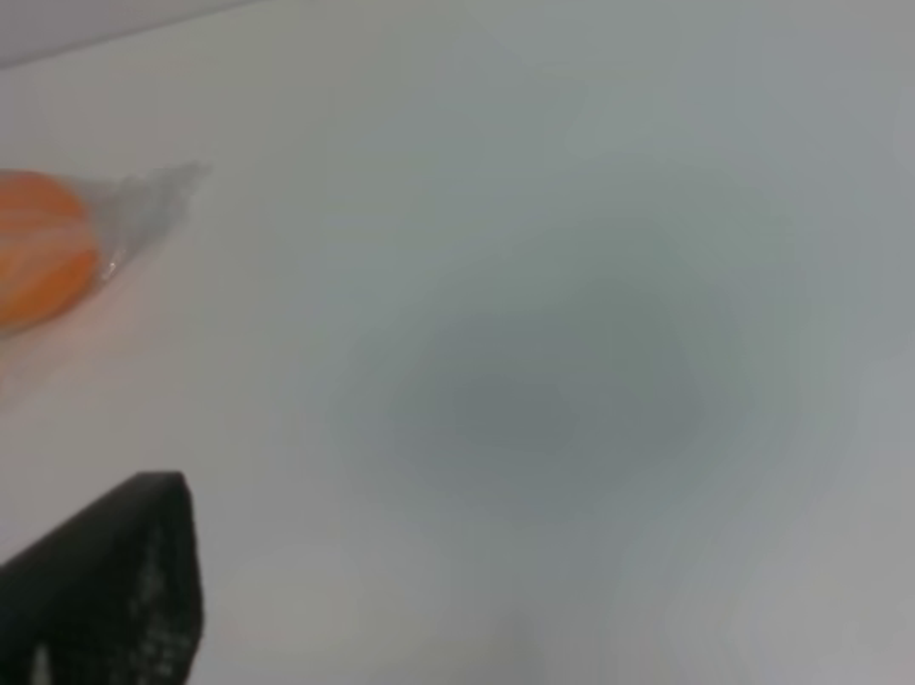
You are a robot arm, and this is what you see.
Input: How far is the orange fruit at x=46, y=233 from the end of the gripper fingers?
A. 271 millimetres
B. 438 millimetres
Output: B. 438 millimetres
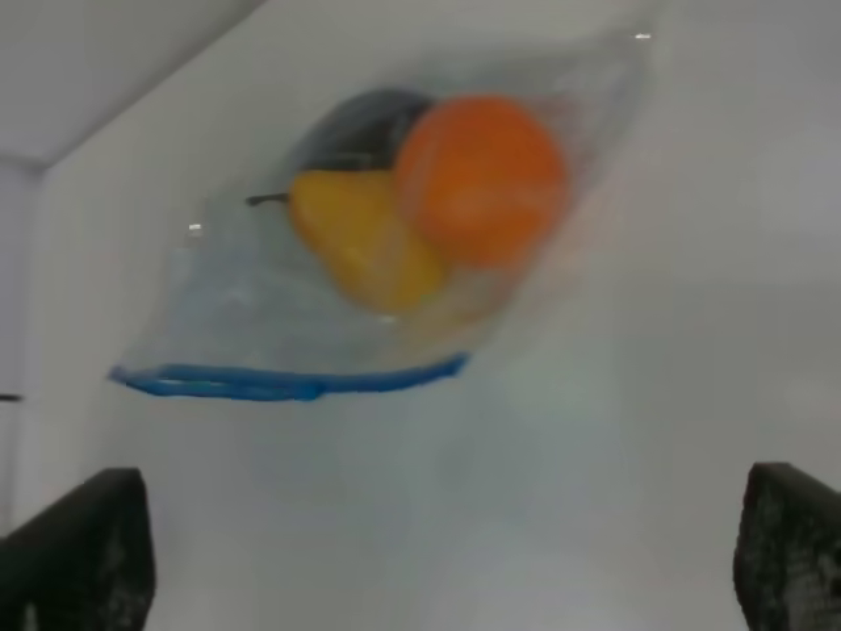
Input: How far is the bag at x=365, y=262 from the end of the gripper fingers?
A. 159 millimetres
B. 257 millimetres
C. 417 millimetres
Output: B. 257 millimetres
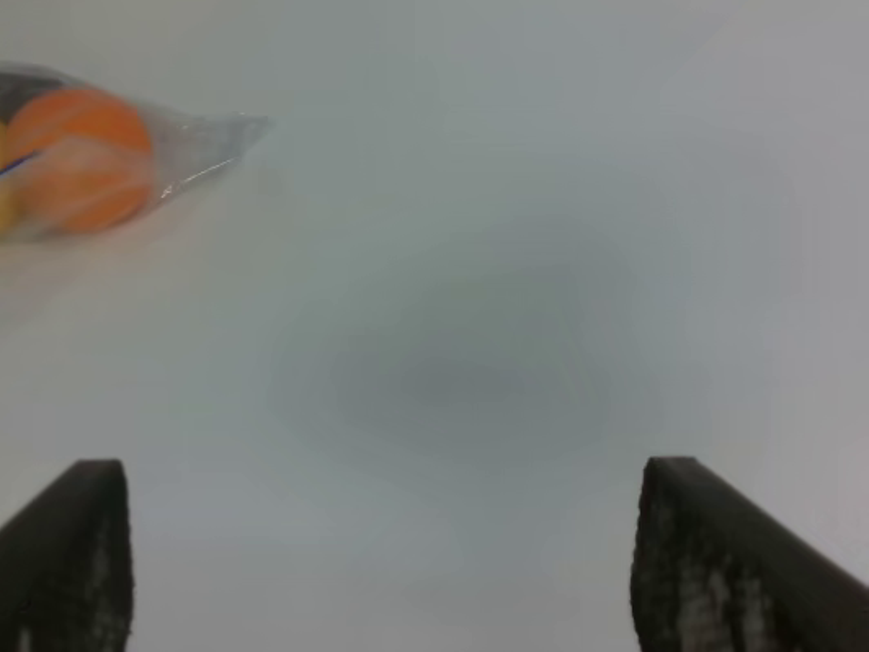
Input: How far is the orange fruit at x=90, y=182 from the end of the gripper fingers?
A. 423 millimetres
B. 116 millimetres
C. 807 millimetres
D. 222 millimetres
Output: A. 423 millimetres
